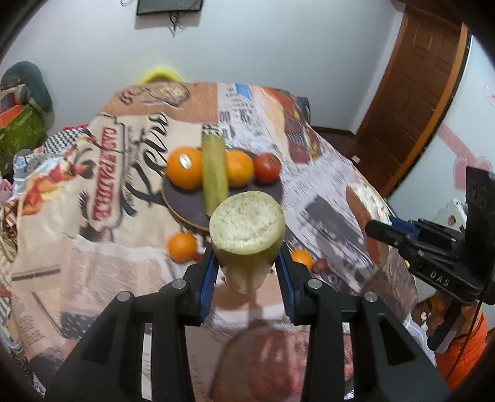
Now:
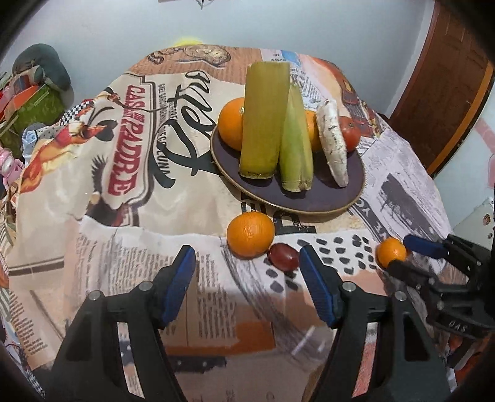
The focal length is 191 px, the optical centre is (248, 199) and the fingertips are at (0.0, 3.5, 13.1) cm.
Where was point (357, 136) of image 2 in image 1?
[278, 169]
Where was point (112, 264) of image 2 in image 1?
[97, 267]
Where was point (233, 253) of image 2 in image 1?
[172, 259]
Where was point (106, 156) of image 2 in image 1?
[89, 191]
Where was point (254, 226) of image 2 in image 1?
[182, 241]
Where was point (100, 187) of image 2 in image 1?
[86, 215]
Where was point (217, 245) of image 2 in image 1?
[162, 255]
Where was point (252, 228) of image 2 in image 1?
[181, 242]
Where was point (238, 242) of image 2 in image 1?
[173, 252]
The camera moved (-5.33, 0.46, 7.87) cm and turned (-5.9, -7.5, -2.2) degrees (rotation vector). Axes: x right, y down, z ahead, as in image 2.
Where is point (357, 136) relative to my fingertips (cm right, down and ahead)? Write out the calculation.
In image 1: (278, 169)
Lens distortion: too large to triangulate
Depth by eye ≈ 20.7 cm
Right of the camera ≈ 14.1 cm
Down from the camera ≈ -8.2 cm
Offset = (right, down, depth) - fingertips = (14.1, -8.2, 20.7) - (0.0, 3.5, 13.1) = (14.1, -11.7, 7.6) cm
Between the fingers? no
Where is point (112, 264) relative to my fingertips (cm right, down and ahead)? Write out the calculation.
In image 1: (97, 267)
Lens distortion: too large to triangulate
Depth by eye ≈ 11.7 cm
Right of the camera ≈ -10.8 cm
Down from the camera ≈ 5.2 cm
Offset = (right, down, depth) - fingertips = (-10.8, 5.2, 11.7) - (0.0, 3.5, 13.1) = (-10.8, 1.7, -1.4) cm
Between the fingers? no
